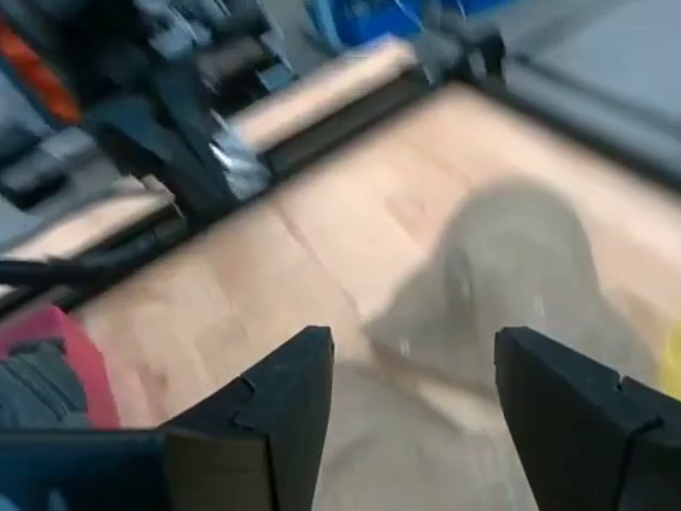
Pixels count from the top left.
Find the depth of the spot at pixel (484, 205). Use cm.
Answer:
40.7
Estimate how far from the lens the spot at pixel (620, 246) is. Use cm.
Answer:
39.4
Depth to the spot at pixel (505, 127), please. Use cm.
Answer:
53.5
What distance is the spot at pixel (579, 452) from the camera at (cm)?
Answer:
6.8
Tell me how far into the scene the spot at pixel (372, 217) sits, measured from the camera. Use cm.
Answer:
49.5
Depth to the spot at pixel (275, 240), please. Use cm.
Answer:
51.2
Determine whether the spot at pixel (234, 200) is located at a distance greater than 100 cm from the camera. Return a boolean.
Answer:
false
